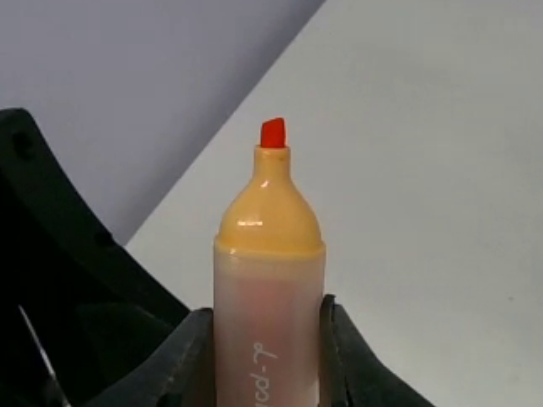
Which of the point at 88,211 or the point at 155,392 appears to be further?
the point at 88,211

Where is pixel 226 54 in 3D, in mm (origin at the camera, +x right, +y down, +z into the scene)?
(-42, -139, 634)

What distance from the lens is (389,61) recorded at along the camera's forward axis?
1.761 ft

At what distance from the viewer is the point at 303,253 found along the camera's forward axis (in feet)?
0.444

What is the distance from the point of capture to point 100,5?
0.556m

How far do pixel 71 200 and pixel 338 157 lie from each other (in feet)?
1.175

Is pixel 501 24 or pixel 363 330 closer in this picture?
pixel 363 330

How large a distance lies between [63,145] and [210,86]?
0.148 meters

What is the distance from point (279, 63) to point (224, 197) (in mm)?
144

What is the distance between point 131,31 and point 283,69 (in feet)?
0.451

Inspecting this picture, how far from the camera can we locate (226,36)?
627mm

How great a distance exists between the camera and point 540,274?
0.370 metres

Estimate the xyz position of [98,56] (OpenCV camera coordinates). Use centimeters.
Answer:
(-14.6, -12.4, 57.1)

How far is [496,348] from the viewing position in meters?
0.363

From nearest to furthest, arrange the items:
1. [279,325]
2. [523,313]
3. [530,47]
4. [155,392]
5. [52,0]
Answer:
[155,392]
[279,325]
[523,313]
[530,47]
[52,0]

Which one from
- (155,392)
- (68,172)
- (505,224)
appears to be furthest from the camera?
(68,172)

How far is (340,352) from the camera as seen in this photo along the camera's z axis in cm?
11.0

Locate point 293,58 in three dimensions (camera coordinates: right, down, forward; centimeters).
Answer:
(2.0, -13.3, 61.7)

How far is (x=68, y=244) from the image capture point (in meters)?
0.165

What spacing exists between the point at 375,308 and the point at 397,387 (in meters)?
0.334

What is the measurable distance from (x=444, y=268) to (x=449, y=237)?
2.1 cm

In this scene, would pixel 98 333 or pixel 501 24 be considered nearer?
pixel 98 333

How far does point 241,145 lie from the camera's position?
1.955 feet
